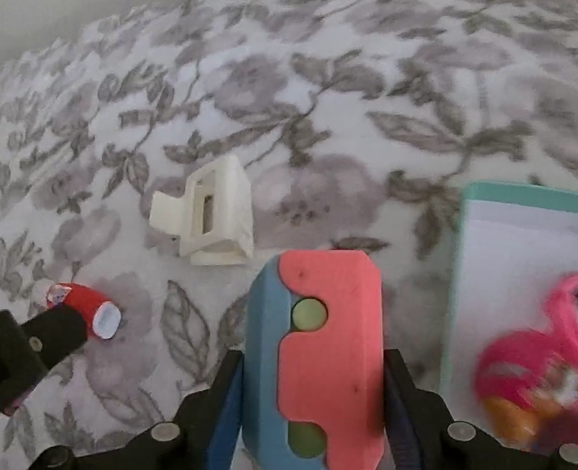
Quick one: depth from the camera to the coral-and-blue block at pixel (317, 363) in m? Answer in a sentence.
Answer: I'd estimate 0.100m.
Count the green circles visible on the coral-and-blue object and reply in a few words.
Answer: Two green circles.
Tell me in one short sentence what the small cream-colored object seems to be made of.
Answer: It seems to be made of plastic.
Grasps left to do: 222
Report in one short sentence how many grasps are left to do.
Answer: There are 222 grasps left to do.
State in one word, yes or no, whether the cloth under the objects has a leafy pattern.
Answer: Yes
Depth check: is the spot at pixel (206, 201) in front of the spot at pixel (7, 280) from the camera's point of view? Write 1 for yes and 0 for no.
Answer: 1
